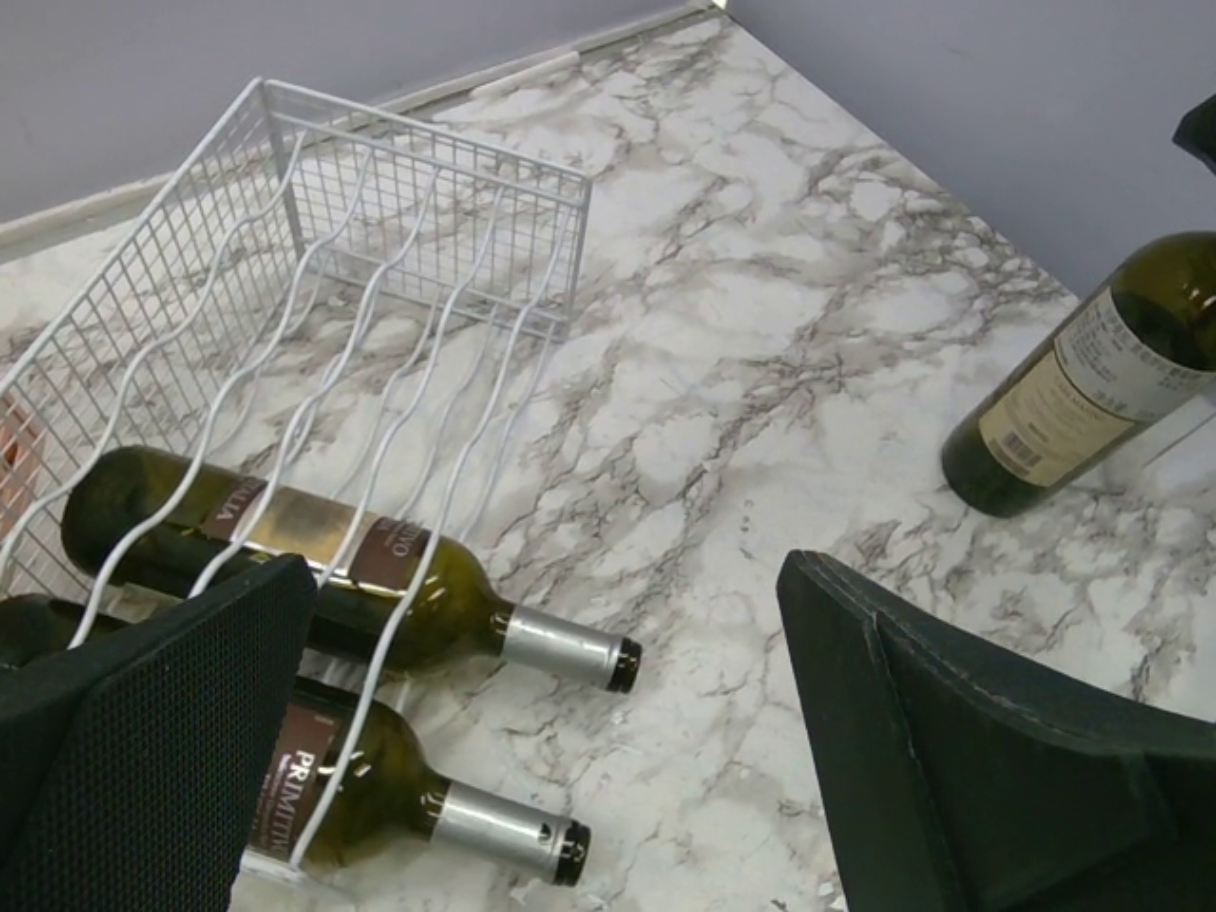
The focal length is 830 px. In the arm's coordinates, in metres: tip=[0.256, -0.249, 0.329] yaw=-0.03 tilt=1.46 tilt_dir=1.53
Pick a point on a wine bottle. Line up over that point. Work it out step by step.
Wine bottle: pixel (401, 798)
Going straight down, the gripper lands at: (491, 829)
Error right in the image ≈ -0.039 m
Error up in the image ≈ 0.010 m
Image right, in the arm's axes = (cos(yaw), sin(yaw)) = (cos(-0.03), sin(-0.03)) = (1.000, -0.030)
Image up, in the arm's axes = (-sin(yaw), cos(yaw)) = (0.030, 1.000)
Move = error right * image right + error up * image up = -0.039 * (1.000, -0.030) + 0.010 * (0.030, 1.000) = (-0.039, 0.011) m
New position = tip + move = (0.256, -0.249) + (-0.039, 0.011) = (0.217, -0.238) m
Length of the move = sqrt((-0.039)^2 + 0.011^2) = 0.041 m
Lined up already (within 0.02 m)? 0.041 >= 0.02, so no
